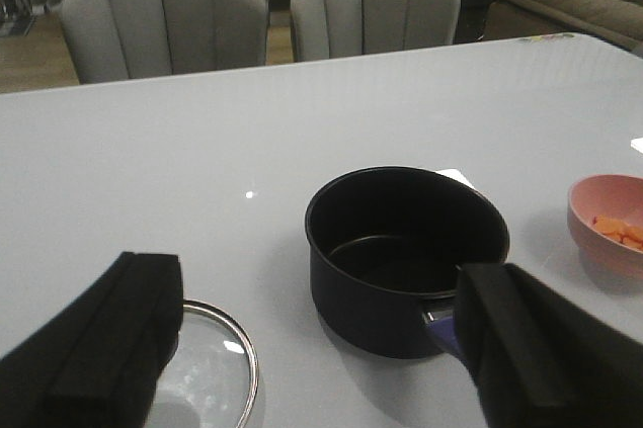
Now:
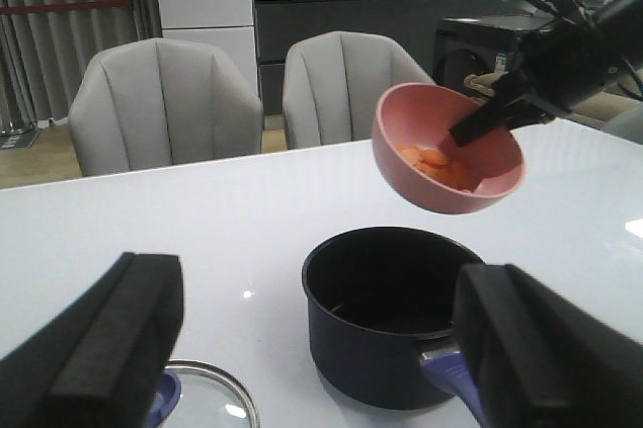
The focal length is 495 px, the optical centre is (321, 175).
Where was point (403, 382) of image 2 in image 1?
[404, 337]
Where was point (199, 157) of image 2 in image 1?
[201, 59]
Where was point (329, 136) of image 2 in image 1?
[338, 39]
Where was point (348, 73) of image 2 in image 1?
out of view
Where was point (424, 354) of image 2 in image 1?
[430, 314]
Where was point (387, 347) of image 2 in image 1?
[390, 306]
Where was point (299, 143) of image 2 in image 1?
[306, 47]
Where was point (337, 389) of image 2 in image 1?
[337, 334]
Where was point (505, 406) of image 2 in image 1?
on the gripper
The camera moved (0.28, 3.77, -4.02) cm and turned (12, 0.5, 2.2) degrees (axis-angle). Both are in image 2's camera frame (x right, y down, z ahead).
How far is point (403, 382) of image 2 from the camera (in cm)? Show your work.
In image 1: (404, 337)
Lens distortion: small
Without the rotation = (404, 337) rotated by (-12, -0.5, -2.2) degrees = (416, 458)
Shift in y = 458 - 382 = 76 px
Pixels from centre = 458 - 175 = 283 px
Depth = (focal length × move down - pixels from centre × move ahead) / shift = (495 × 3.77 - 283 × (-4.02)) / 76 = (1866.15 - (-1137.66)) / 76 = 3003.81 / 76 = 39.5 cm
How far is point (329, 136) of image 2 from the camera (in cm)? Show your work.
In image 1: (338, 39)
Lens distortion: small
Without the rotation = (338, 39) rotated by (-12, -0.5, -2.2) degrees = (330, 145)
Shift in y = 145 - 136 = 9 px, too small to triangulate
Depth ≈ 148.3 cm
